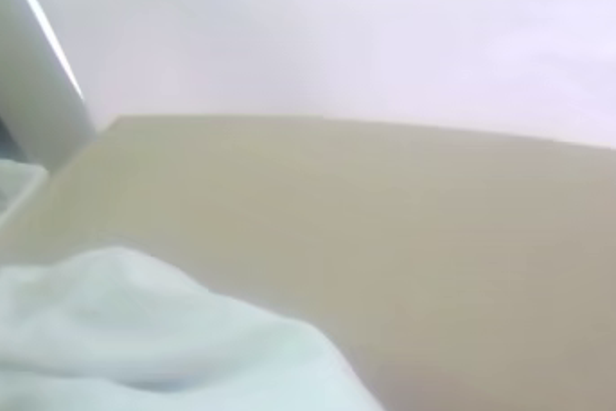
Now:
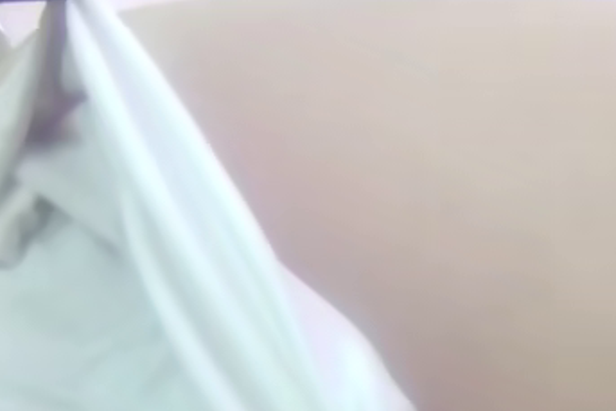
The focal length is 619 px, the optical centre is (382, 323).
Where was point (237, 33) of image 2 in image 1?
[341, 177]
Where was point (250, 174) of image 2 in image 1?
[360, 343]
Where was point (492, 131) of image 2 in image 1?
[592, 326]
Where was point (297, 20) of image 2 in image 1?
[401, 173]
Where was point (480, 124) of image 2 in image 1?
[581, 317]
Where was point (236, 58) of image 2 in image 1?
[341, 207]
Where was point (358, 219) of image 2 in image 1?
[466, 407]
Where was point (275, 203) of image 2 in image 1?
[386, 379]
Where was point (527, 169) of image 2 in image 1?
out of view
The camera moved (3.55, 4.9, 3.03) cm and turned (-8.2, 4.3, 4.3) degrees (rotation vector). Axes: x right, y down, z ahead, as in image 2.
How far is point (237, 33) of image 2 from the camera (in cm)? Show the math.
Same point in image 1: (341, 177)
Lens distortion: too large to triangulate
Estimated depth ≈ 47.0 cm
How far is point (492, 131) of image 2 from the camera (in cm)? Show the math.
Same point in image 1: (592, 326)
Lens distortion: too large to triangulate
Estimated depth ≈ 32.7 cm
